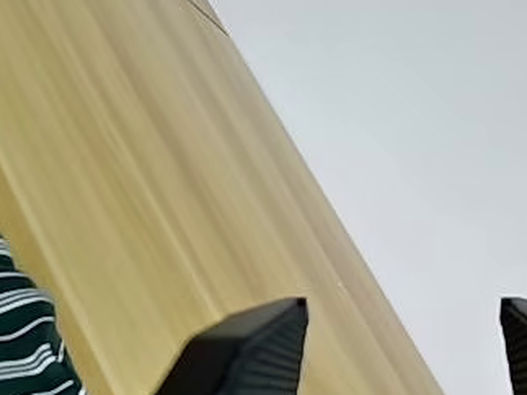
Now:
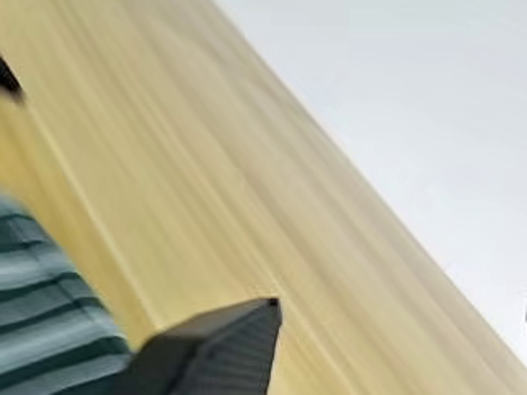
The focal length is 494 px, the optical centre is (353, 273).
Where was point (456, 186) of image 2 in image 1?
[330, 127]
